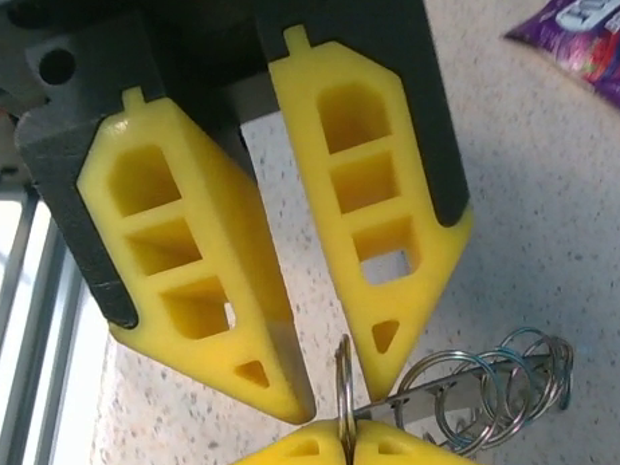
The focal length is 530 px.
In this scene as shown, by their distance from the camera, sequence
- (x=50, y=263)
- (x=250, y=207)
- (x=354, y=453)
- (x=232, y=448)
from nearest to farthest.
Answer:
(x=354, y=453), (x=250, y=207), (x=232, y=448), (x=50, y=263)

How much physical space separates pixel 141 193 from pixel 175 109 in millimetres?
17

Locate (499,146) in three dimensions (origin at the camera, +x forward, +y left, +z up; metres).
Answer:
(0.381, -0.140, 0.063)

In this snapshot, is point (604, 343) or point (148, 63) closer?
point (148, 63)

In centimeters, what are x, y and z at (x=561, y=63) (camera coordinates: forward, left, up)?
(41.2, -20.2, 13.6)

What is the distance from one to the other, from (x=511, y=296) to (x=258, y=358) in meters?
0.27

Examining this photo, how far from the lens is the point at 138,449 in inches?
10.74

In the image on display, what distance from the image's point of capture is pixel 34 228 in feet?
1.10

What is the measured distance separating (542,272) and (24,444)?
0.32 m

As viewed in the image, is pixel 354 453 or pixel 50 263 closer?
pixel 354 453

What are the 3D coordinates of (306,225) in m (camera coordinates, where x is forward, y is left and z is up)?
(0.342, 0.002, 0.004)

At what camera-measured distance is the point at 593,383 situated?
295 mm

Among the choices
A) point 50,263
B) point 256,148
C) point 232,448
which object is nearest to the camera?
point 232,448

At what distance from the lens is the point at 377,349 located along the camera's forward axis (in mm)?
93

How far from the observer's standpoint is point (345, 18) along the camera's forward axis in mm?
84

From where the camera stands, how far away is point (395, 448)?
3.11 inches

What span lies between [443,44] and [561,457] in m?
0.32

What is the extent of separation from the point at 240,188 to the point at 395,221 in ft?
0.14

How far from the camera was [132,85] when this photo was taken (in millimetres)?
89

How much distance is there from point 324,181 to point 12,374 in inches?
10.92

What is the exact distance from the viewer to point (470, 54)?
428mm

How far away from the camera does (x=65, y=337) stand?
1.003ft
